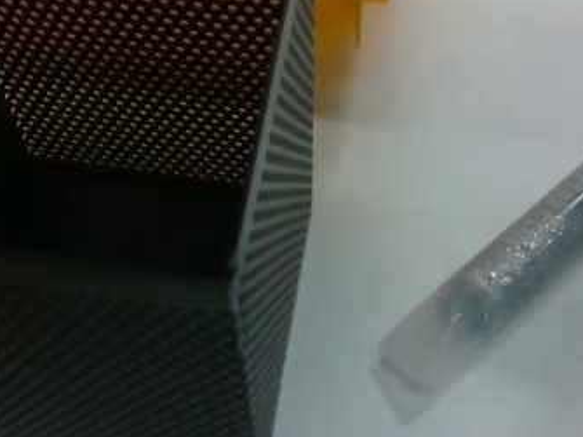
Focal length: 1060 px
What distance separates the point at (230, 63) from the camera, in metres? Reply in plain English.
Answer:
The camera is separated from the point at (230, 63) by 0.215 metres.
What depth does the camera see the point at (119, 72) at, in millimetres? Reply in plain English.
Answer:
From the lens, the point at (119, 72) is about 223 millimetres away.
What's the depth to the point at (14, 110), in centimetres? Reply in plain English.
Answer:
The camera is separated from the point at (14, 110) by 24.1 centimetres.
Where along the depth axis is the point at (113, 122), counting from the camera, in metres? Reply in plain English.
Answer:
The range from the camera to the point at (113, 122) is 0.242 metres.
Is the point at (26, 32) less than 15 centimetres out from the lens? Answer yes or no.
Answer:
no
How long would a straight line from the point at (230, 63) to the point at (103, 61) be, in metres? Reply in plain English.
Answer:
Going straight from the point at (230, 63) to the point at (103, 61) covers 0.028 metres.
